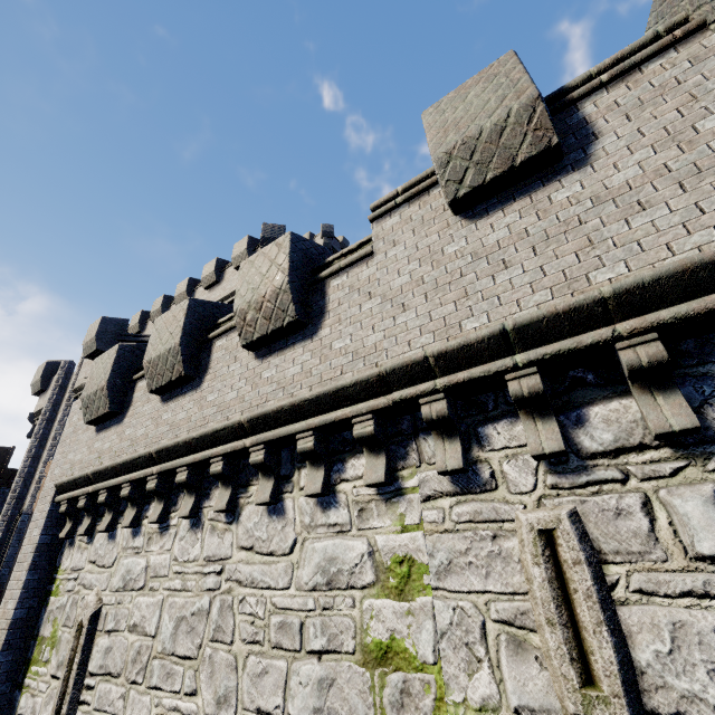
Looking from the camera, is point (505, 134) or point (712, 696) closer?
point (712, 696)

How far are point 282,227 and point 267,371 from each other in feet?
56.1

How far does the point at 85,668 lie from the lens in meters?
6.55

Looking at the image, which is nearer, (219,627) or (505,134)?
(505,134)

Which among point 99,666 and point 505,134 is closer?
point 505,134

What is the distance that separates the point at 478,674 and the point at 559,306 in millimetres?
3524

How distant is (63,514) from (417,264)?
1048cm

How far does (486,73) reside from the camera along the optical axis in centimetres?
482

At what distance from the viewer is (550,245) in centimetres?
391

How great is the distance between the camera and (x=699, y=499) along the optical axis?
288 centimetres

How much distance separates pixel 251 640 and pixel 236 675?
45cm

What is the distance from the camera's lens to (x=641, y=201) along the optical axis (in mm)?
3533

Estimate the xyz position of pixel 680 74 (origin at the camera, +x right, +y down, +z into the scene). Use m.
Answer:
(3.44, -3.01, 3.80)

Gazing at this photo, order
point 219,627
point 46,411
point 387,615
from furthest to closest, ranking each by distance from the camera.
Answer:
point 46,411
point 219,627
point 387,615

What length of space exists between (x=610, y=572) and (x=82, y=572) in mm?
10036

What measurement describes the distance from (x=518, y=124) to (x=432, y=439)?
12.8 feet

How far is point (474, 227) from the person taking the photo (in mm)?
4609

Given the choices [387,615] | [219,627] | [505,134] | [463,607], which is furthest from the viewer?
[219,627]

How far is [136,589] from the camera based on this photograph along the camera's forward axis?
6.61 meters

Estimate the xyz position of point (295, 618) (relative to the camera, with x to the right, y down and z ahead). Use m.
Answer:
(-0.79, 3.32, 4.55)

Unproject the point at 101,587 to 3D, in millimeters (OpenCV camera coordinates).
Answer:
(-5230, 4683, 7293)

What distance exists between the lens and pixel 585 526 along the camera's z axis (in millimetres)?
3227

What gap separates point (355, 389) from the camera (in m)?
4.78
